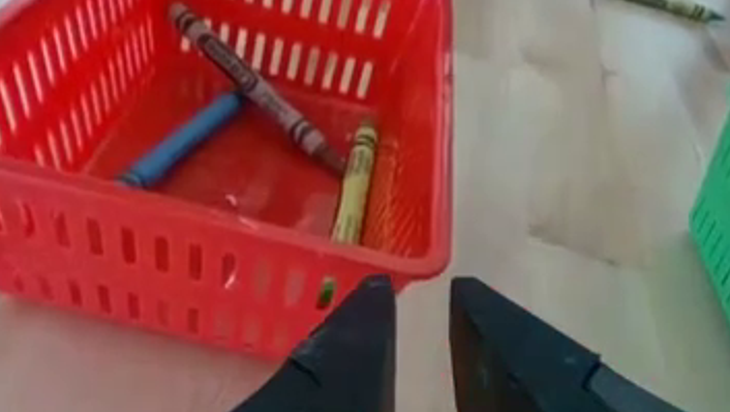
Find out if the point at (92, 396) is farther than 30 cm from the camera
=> no
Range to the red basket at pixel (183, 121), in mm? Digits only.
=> 233
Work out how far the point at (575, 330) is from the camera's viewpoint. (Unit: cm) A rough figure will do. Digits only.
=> 21
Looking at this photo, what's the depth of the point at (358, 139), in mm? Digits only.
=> 234
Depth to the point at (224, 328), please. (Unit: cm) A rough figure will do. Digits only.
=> 16
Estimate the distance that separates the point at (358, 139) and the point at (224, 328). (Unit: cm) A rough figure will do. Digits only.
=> 10
